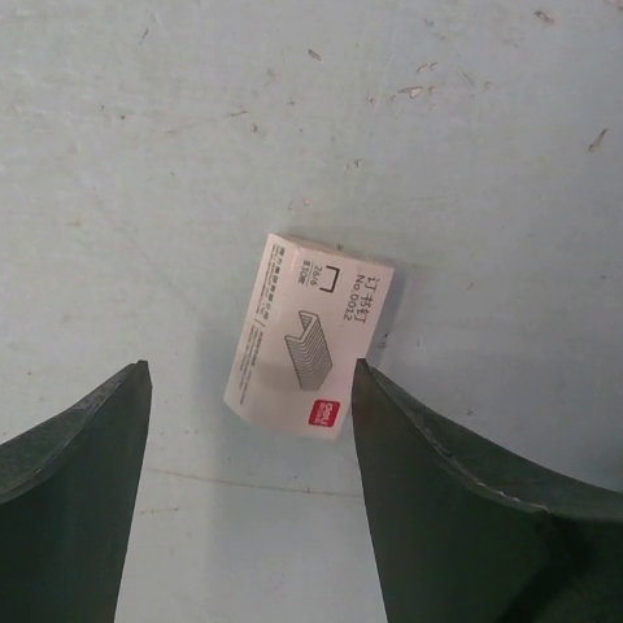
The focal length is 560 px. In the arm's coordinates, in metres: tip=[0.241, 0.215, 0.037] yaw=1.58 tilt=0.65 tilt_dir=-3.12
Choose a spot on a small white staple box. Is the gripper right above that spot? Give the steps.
Small white staple box: pixel (321, 288)
Spot straight below the gripper: (249, 361)
Offset right in the image: about 0.019 m
Offset up in the image: about 0.022 m
Image right, in the arm's axes = (cos(yaw), sin(yaw)) = (cos(1.58), sin(1.58)) = (-0.009, 1.000)
Image up, in the arm's axes = (-sin(yaw), cos(yaw)) = (-1.000, -0.009)
Move = offset right * image right + offset up * image up = 0.019 * (-0.009, 1.000) + 0.022 * (-1.000, -0.009) = (-0.022, 0.019) m
Goal = tip + move = (0.241, 0.215) + (-0.022, 0.019) = (0.219, 0.234) m
Distance to move = sqrt((-0.022)^2 + 0.019^2) = 0.029 m
Lined up (within 0.02 m)? 0.029 >= 0.02, so no
